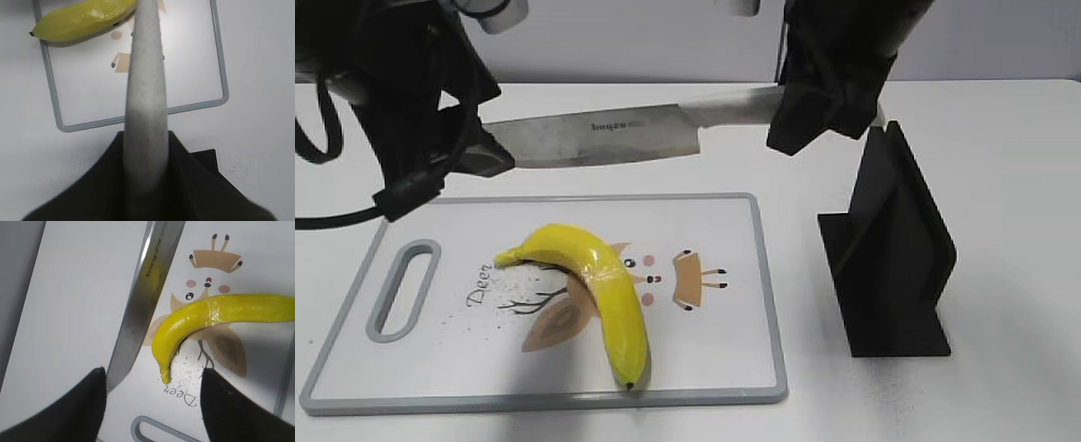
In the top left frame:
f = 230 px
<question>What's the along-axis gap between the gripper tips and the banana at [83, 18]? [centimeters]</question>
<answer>16.7 centimeters</answer>
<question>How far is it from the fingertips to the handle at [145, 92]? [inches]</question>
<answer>1.7 inches</answer>
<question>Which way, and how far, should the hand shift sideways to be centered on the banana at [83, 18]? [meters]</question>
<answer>left 0.066 meters</answer>
